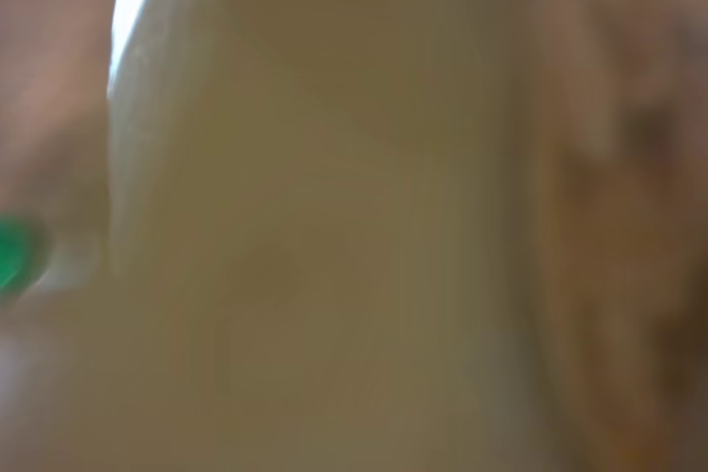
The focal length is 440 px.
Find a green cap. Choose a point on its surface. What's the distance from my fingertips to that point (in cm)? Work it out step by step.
Where the fingertips would meet: at (297, 387), depth: about 9.5 cm
Green cap: at (3, 255), depth: about 36.1 cm
Ahead = object depth - fingertip depth = 36.1 - 9.5 = 26.6 cm
Right of the fingertips: about -24.2 cm
Down from the fingertips: about -0.9 cm
Distance = sqrt(ahead^2 + right^2 + down^2) = sqrt(26.6^2 + (-24.2)^2 + (-0.9)^2) = 36.0 cm
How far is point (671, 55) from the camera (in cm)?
28.8
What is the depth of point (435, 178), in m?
0.331
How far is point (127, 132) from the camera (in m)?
0.445
